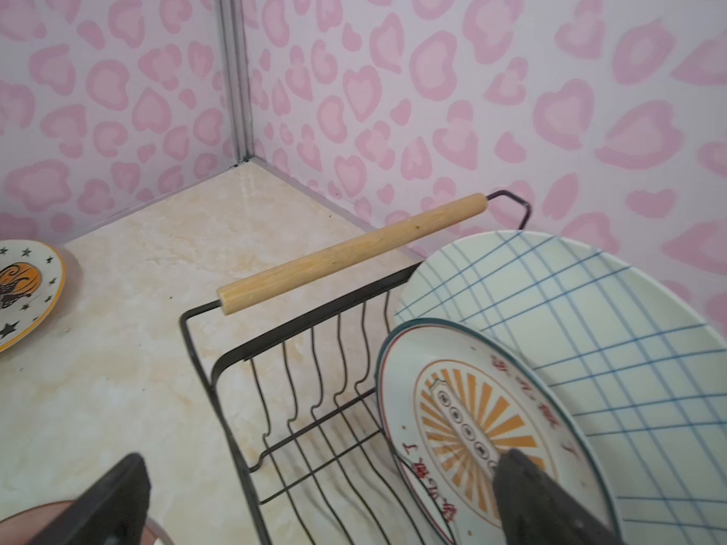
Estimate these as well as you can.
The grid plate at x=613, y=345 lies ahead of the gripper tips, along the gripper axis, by 10.1 cm.
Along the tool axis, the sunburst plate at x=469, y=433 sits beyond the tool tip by 13.3 cm.
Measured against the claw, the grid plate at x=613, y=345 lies right.
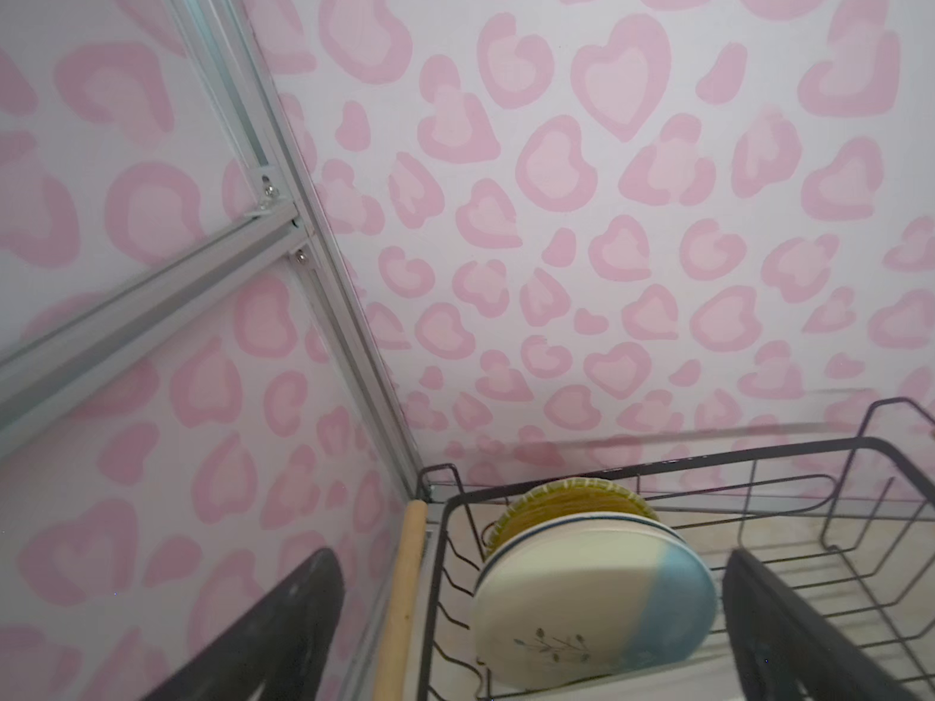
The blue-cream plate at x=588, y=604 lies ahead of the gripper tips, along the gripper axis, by 14.1 cm.
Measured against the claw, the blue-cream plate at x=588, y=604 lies right.
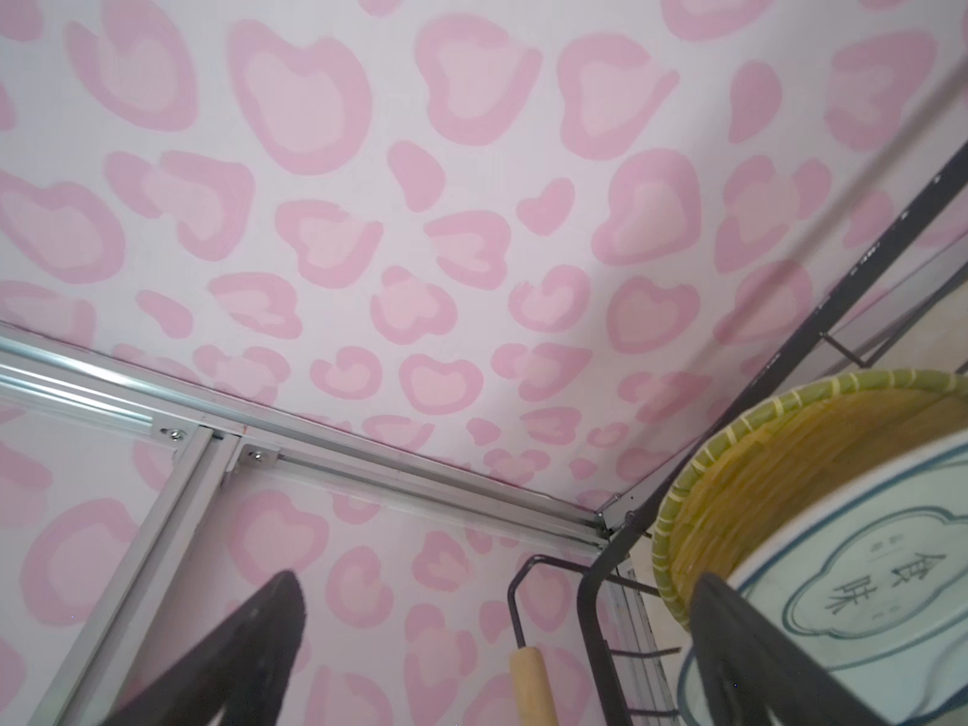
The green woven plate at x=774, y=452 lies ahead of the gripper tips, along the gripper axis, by 8.5 cm.
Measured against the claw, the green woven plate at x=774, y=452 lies right.
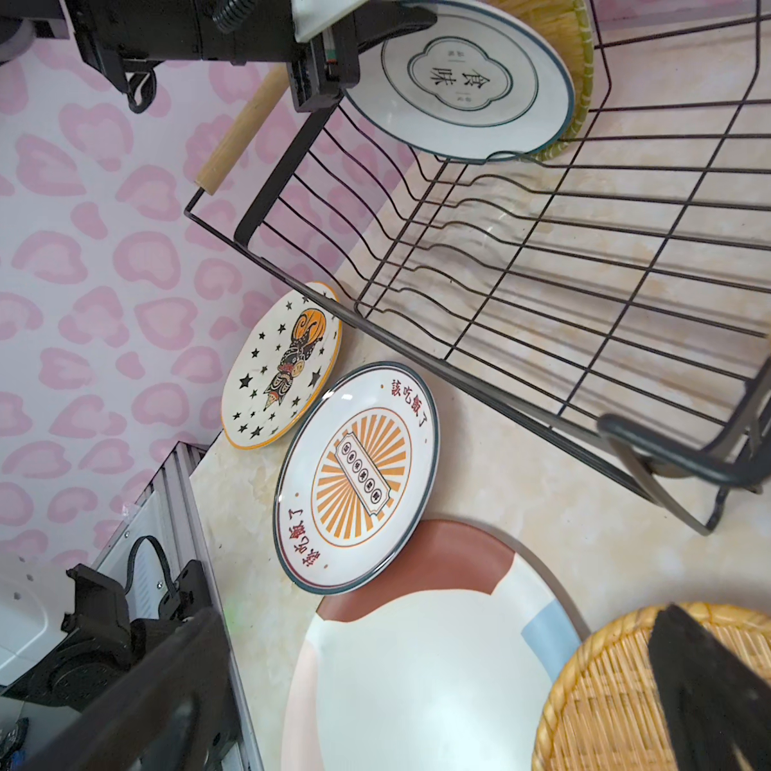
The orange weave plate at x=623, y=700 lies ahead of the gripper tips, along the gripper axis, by 6.5 cm.
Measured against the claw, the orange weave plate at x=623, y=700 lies right.
